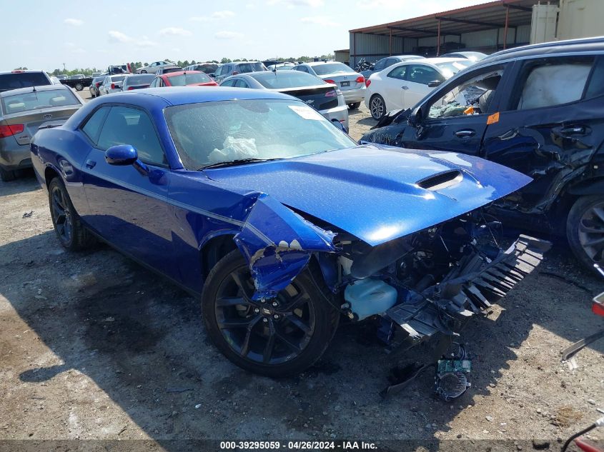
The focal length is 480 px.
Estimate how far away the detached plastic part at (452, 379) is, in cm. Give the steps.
Edge pixels: (451, 358), (451, 401)
Real size ≈ 24.0 cm
Apparent size = 401 − 358 = 43 px
Distance from the camera = focal length × real size ÷ apparent size = 480 × 24.0 ÷ 43 = 267.9 cm
